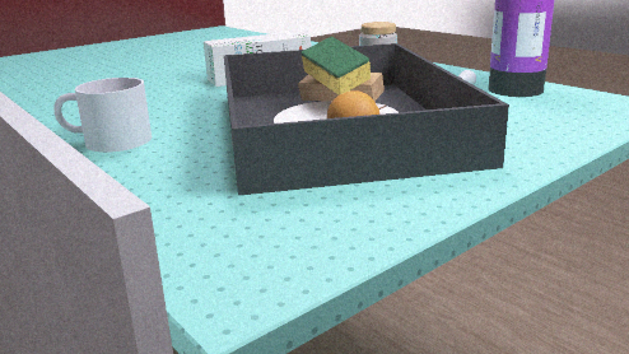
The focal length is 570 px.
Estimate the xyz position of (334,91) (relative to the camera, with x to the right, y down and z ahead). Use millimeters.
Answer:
(29, -126, 814)

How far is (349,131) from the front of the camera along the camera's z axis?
1.953 feet

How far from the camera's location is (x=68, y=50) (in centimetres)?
146.9

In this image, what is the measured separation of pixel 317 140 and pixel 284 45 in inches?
20.60

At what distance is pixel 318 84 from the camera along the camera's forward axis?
0.852 m

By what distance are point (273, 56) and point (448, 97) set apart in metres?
0.324

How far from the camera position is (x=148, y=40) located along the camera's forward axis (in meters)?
1.574

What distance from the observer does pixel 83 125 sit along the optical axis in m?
0.742

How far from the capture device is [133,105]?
734mm

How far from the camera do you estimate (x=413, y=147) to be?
2.017ft

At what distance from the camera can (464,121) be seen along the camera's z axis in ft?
2.012

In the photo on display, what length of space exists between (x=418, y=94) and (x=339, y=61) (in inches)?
5.96

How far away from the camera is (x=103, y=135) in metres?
0.732

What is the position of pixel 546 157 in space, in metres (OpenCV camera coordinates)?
(0.275, -0.025, 0.670)

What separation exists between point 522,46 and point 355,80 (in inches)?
11.03

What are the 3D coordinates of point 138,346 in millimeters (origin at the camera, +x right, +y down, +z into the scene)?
(-99, 94, 320)
